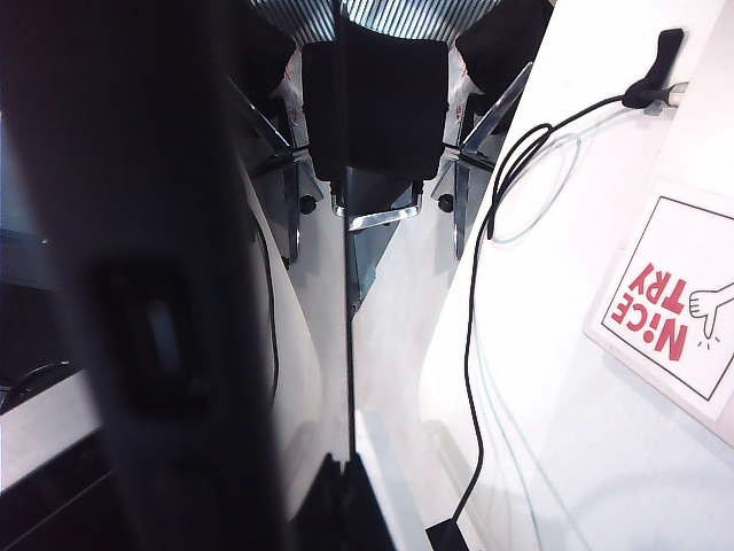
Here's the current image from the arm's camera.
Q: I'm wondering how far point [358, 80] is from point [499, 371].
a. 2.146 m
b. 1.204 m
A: b
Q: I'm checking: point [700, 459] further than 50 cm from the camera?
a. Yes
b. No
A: b
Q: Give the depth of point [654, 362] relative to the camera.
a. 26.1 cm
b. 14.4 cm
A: a
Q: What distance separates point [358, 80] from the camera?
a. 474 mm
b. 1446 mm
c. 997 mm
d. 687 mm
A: b
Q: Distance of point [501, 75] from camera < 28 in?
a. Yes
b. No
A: b
